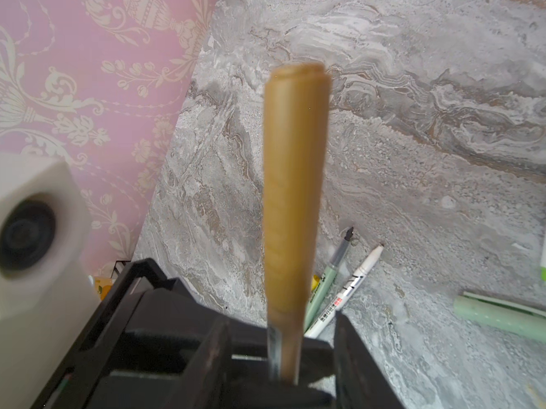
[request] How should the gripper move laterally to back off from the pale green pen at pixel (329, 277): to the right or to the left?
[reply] Left
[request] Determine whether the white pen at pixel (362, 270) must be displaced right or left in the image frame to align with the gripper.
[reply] Left
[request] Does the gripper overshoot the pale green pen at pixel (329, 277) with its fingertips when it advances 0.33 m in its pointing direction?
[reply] Yep
